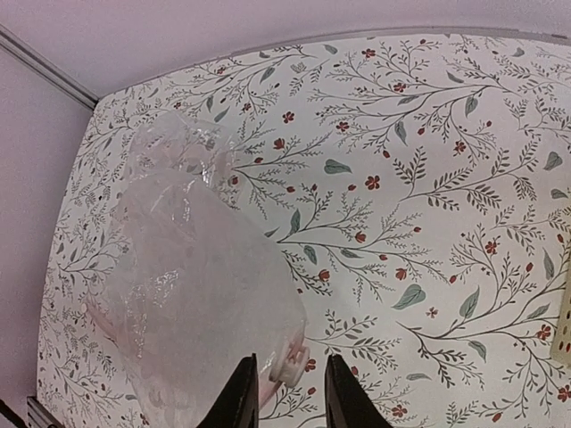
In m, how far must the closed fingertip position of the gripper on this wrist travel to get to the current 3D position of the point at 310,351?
0.211

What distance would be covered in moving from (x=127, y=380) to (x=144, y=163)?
0.335m

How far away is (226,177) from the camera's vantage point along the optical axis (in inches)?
15.09

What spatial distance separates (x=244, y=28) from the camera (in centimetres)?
42.1

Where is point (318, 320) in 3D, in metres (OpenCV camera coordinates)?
(0.031, 0.108, 0.292)

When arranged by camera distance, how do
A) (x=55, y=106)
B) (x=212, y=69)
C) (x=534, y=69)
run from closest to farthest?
1. (x=534, y=69)
2. (x=212, y=69)
3. (x=55, y=106)

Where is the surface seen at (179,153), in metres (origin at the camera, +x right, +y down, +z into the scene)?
(-0.159, -0.088, 0.428)

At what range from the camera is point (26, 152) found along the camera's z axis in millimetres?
480

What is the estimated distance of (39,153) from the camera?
0.512 metres

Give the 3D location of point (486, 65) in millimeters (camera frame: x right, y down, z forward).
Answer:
(259, -191, 303)

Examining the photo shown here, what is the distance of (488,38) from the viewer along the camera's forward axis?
31.2 centimetres

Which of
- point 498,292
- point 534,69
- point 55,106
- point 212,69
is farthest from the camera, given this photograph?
point 55,106

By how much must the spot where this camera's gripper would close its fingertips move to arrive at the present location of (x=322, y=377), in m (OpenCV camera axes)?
(0.034, 0.110, 0.175)

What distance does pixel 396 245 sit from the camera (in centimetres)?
28.8

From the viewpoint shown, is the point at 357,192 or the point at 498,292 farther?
the point at 357,192

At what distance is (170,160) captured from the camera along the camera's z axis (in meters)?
0.431

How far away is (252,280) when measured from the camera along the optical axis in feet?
1.035

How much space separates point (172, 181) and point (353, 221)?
9.90 inches

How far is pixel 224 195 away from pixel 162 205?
0.295 ft

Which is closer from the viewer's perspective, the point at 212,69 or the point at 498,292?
the point at 498,292

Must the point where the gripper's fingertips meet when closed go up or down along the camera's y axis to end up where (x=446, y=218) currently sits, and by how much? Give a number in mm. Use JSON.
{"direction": "up", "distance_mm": 46}

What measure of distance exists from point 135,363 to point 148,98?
457 mm

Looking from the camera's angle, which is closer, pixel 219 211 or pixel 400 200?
pixel 400 200

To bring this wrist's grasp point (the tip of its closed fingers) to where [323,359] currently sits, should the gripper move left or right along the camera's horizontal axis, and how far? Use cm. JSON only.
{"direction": "right", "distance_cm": 3.5}

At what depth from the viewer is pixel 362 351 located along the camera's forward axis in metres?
0.267

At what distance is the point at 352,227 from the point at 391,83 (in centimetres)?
19.2

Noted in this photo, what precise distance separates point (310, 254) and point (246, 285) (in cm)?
7.6
